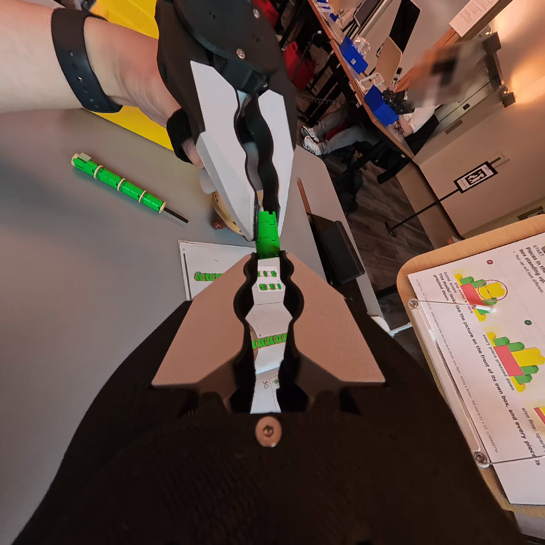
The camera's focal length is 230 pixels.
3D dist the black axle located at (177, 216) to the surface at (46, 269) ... 0.151 meters
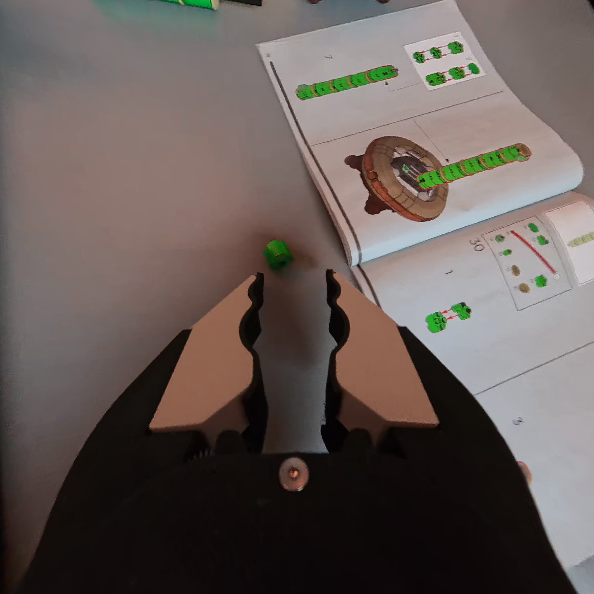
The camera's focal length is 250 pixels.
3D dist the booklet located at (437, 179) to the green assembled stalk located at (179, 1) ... 0.242 meters
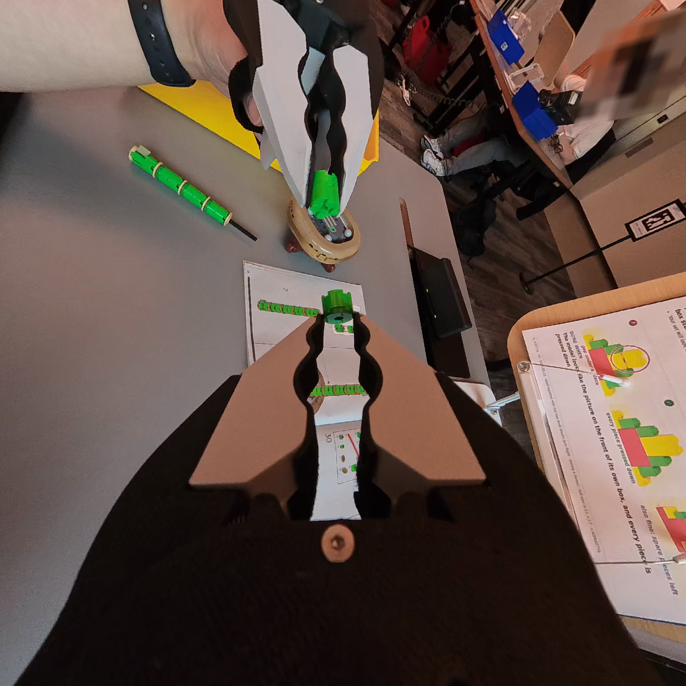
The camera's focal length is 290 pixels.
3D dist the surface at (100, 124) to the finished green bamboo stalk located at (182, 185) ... 0.095 meters
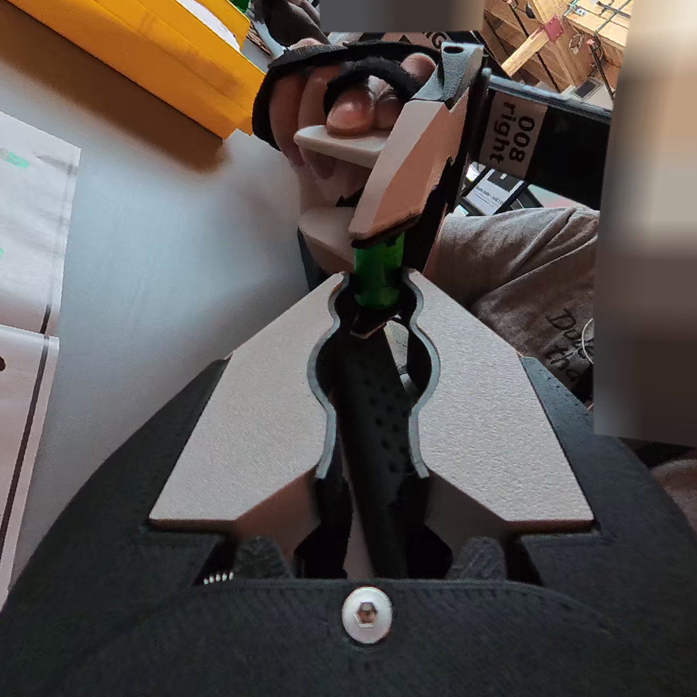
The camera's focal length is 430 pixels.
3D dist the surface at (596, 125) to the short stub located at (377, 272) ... 0.152 meters
